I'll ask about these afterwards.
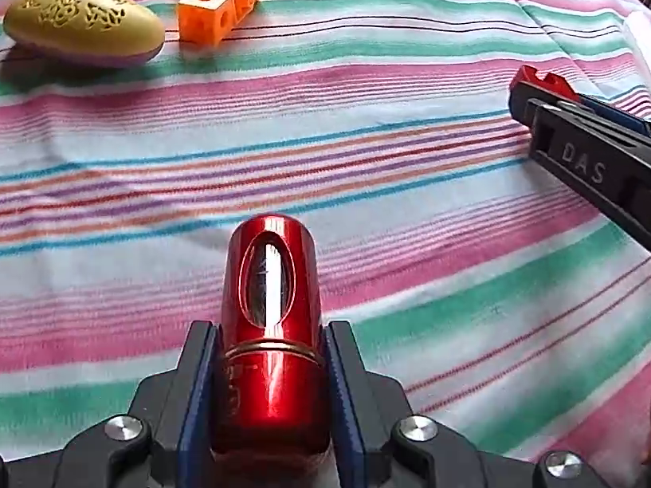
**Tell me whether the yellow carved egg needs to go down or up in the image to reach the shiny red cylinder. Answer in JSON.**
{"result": "down"}

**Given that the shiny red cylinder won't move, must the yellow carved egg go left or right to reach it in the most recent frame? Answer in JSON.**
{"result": "right"}

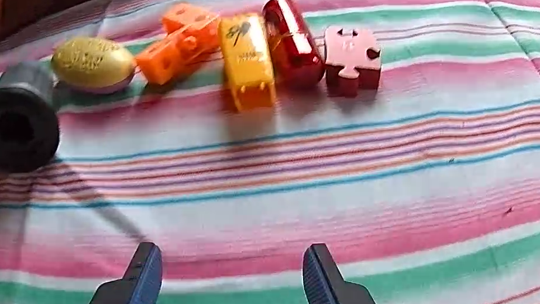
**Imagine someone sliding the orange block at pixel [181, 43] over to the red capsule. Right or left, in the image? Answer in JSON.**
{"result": "right"}

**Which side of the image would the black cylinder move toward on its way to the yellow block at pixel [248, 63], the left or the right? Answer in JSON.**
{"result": "right"}

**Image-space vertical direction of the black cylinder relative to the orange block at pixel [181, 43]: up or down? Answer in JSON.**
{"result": "down"}

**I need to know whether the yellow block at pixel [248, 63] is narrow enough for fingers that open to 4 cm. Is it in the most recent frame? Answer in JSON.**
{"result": true}

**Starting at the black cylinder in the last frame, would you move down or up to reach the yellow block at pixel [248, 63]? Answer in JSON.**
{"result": "up"}

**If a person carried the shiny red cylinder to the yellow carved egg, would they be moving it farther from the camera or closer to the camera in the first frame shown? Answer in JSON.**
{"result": "farther"}

